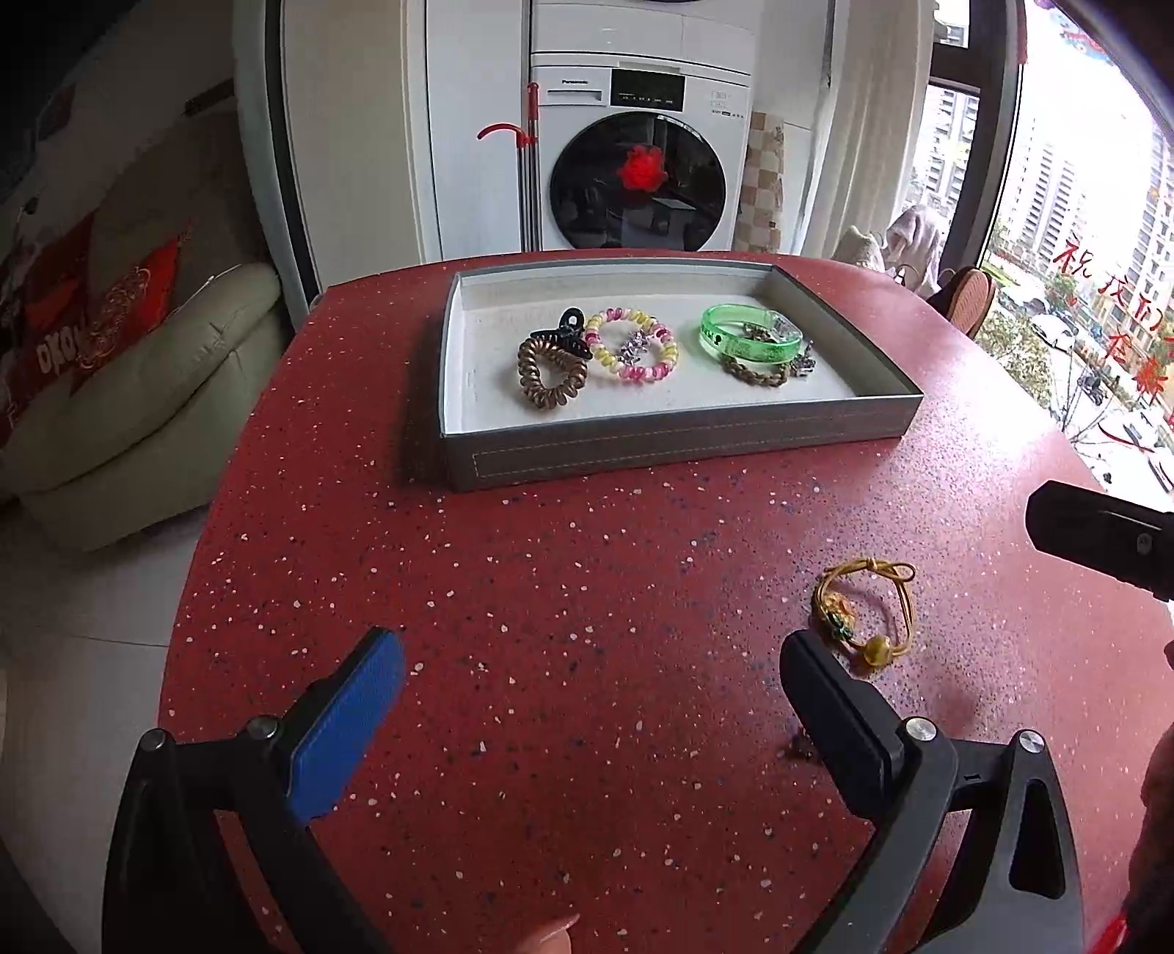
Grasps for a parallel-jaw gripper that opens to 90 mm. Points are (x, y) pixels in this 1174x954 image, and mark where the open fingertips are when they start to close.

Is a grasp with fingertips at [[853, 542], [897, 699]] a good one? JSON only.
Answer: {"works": true}

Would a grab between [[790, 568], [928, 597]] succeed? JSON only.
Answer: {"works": false, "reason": "slips"}

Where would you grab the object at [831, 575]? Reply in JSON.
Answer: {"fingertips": [[790, 601], [932, 629]]}

